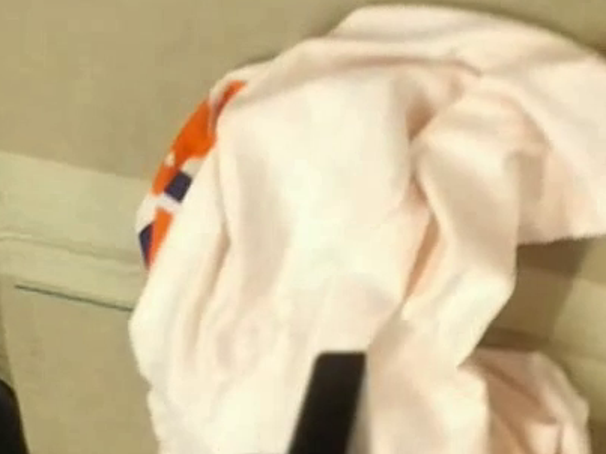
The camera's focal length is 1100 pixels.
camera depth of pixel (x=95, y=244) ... 51.7 cm
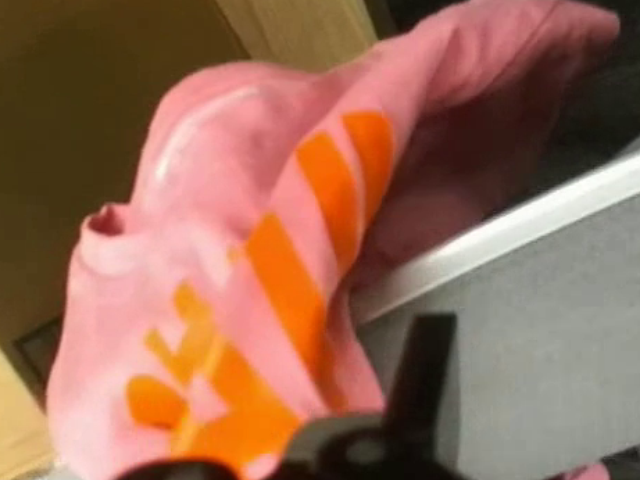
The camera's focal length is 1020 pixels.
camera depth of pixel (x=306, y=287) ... 22.6 cm
